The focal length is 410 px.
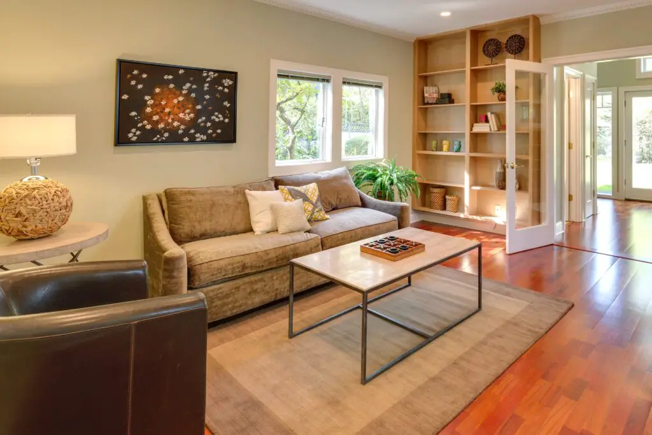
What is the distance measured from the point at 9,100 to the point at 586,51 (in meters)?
5.29

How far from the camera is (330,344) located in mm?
2580

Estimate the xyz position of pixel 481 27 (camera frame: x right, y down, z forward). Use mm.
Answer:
(1931, -2363, 5129)

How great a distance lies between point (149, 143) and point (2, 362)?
2.45m

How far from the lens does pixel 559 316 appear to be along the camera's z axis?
9.61 ft

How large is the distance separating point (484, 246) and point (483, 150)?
1407 millimetres

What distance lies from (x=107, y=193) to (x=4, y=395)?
7.50ft

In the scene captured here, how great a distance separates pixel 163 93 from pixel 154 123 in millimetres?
248

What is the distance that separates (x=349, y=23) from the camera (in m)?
4.73

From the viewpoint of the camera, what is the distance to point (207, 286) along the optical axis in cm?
273

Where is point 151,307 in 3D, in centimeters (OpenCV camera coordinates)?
(-57, 29, 134)

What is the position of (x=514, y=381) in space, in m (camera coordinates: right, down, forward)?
(1.00, 0.87, 2.18)

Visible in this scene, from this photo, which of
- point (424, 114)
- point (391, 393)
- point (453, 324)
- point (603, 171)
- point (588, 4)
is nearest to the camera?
point (391, 393)

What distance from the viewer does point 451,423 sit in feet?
6.14

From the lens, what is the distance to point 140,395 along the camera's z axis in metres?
1.31

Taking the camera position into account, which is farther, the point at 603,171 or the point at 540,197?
the point at 603,171

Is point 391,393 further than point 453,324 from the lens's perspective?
No

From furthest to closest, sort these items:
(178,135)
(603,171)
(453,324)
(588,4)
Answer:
(603,171)
(588,4)
(178,135)
(453,324)

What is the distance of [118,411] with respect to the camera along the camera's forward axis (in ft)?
4.21

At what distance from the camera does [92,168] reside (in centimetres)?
308

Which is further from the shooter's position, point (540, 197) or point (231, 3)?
point (540, 197)

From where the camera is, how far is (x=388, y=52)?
534 centimetres

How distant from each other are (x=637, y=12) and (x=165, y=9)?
4.50 m
